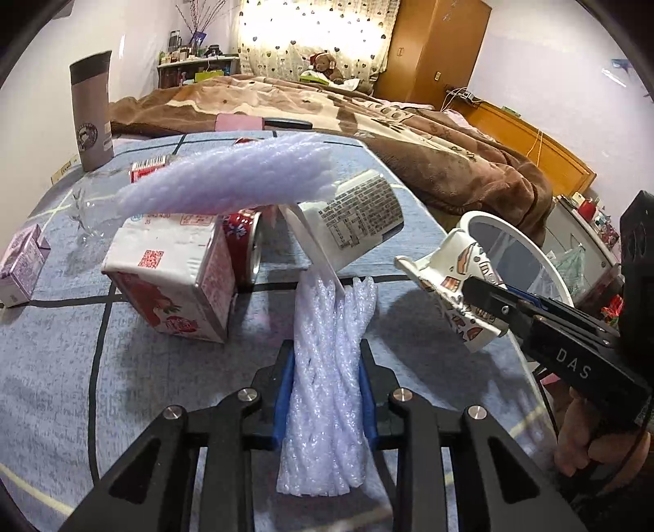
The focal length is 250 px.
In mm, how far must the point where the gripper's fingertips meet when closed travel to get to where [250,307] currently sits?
56

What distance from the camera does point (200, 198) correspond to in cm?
8.8

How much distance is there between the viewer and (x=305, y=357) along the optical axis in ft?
0.322

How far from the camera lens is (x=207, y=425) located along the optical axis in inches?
2.50

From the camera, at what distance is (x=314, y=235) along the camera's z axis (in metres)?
0.125

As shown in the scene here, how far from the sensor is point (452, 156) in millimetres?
666

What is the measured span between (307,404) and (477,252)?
0.145 m

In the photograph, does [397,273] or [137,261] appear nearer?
[137,261]

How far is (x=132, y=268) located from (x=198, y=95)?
89.2cm

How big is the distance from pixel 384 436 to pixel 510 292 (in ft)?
0.387

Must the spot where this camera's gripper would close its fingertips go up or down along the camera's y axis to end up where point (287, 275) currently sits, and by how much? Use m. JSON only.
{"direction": "up", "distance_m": 0.040}

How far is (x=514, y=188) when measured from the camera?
67.7 centimetres

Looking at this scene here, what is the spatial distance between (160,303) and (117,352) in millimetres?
66

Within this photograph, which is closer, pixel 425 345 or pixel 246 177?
pixel 246 177

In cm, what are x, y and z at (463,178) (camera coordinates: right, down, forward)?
(44.3, -33.0, 65.8)

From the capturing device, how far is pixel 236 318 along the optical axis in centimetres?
14.8

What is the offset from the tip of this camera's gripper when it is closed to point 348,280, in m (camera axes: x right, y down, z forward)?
(0.018, -0.037, 0.057)

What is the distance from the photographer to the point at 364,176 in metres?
0.132

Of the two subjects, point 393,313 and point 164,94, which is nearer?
point 393,313

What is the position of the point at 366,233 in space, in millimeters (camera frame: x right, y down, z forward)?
(24, -27, 136)

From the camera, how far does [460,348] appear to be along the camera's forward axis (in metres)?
0.164

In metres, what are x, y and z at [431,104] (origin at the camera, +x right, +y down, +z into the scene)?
(0.899, -1.483, 1.571)

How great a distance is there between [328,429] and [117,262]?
0.336 ft

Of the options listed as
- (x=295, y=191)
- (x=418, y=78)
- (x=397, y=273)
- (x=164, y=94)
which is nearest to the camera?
(x=295, y=191)

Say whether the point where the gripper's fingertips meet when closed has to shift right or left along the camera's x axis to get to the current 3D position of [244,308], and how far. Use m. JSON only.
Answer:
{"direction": "left", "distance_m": 0.050}

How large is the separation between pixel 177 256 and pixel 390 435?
0.094m

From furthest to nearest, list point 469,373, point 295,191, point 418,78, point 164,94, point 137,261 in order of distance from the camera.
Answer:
point 418,78
point 164,94
point 469,373
point 295,191
point 137,261
